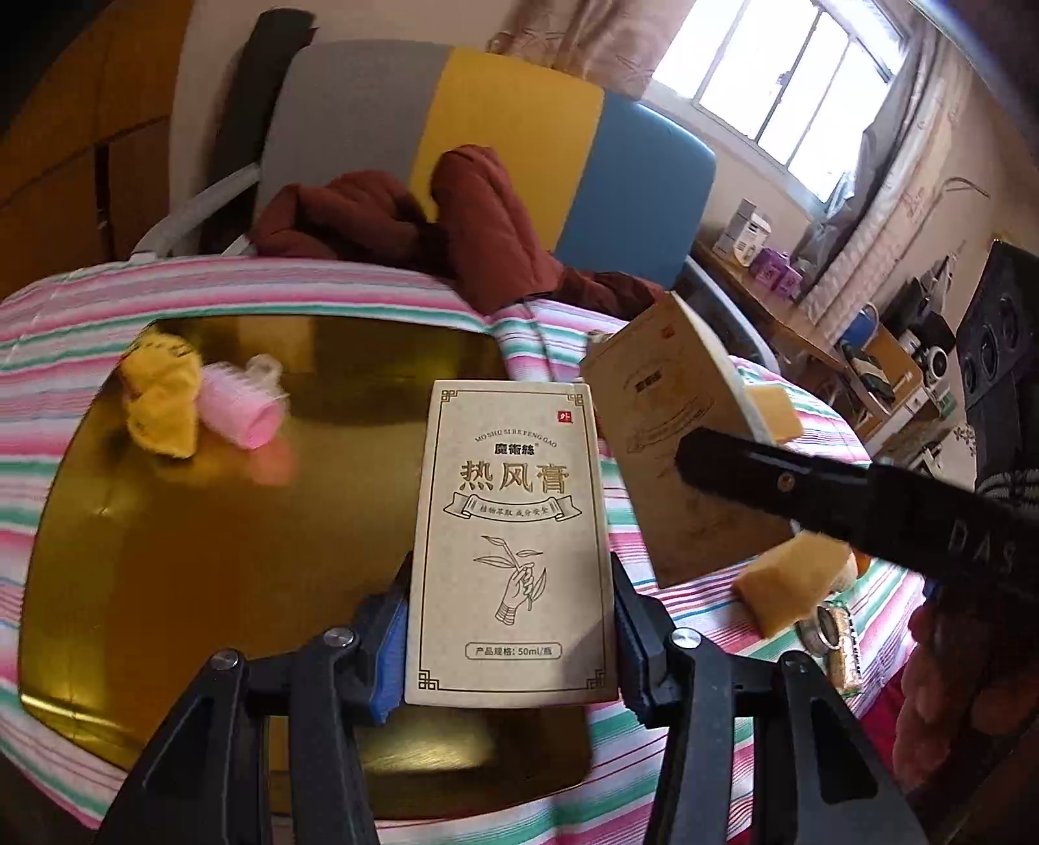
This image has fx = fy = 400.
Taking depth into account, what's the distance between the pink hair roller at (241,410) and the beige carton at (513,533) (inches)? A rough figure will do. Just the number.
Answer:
7
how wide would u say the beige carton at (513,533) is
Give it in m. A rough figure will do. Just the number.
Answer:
0.05
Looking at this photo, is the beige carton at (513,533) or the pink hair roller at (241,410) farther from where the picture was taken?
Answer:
pink hair roller
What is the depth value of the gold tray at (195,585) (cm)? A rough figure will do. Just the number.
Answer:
15
